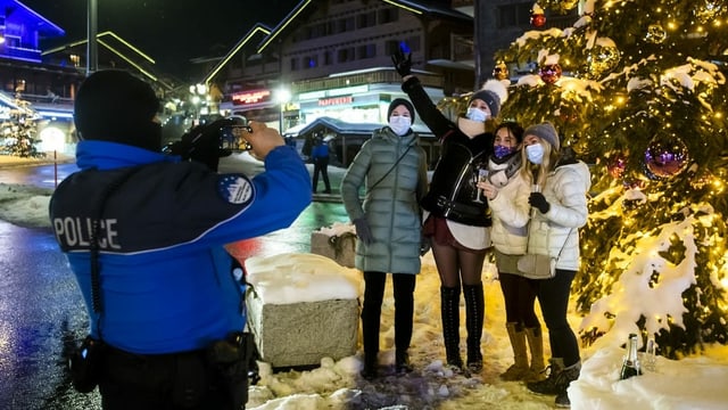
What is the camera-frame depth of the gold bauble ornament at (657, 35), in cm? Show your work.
Edges: (645, 35), (667, 35)
Real size across the view ≈ 19.0 cm
Size in the image = 667 - 645 = 22 px
Focal length ≈ 610 px
Depth = focal length × real size / size in the image = 610 × 19.0 / 22 = 526.8 cm
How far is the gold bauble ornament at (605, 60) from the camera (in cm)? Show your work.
Edges: (587, 60), (619, 60)
Real size across the view ≈ 28.3 cm
Size in the image = 619 - 587 = 32 px
Depth = focal length × real size / size in the image = 610 × 28.3 / 32 = 539.5 cm
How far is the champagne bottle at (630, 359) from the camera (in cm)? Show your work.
Edges: (635, 333), (626, 379)
Real size across the view ≈ 24.3 cm
Size in the image = √((635 - 626)² + (379 - 333)²) = 47 px
Depth = focal length × real size / size in the image = 610 × 24.3 / 47 = 315.4 cm
